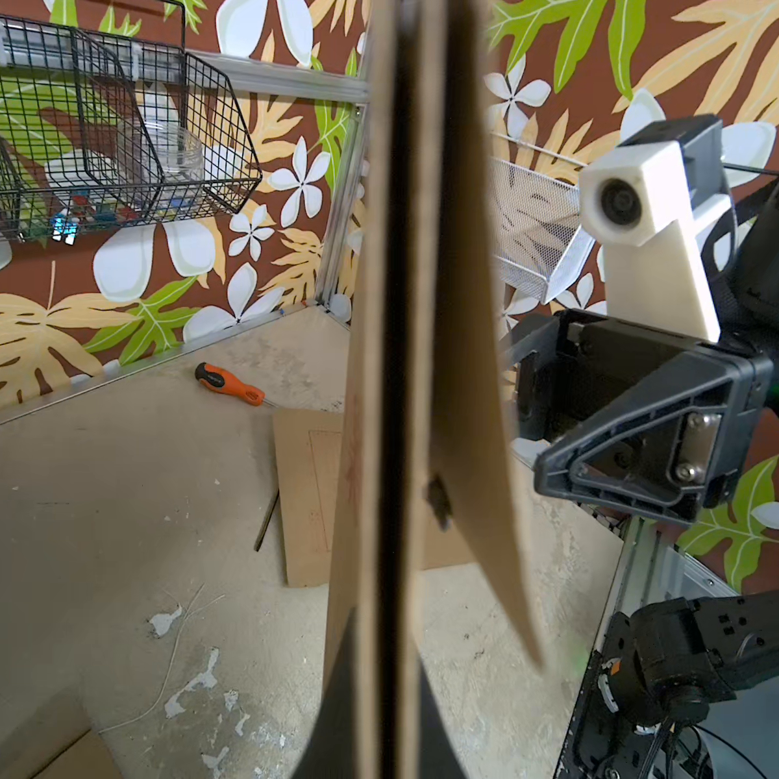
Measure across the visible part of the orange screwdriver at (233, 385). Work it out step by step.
Physical span ~ 10.9 cm
Edges: (194, 372), (264, 396)
Span in pixels = sqrt((264 - 194)**2 + (396 - 372)**2) = 74 px
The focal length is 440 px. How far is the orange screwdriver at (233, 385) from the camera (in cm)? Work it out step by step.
Depth = focal length * physical span / span in pixels = 440 * 10.9 / 74 = 64.8 cm
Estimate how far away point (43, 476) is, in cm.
50.6
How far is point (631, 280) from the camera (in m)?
0.199
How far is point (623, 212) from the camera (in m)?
0.176
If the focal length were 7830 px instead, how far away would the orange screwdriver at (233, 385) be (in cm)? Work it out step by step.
Depth = focal length * physical span / span in pixels = 7830 * 10.9 / 74 = 1153.3 cm
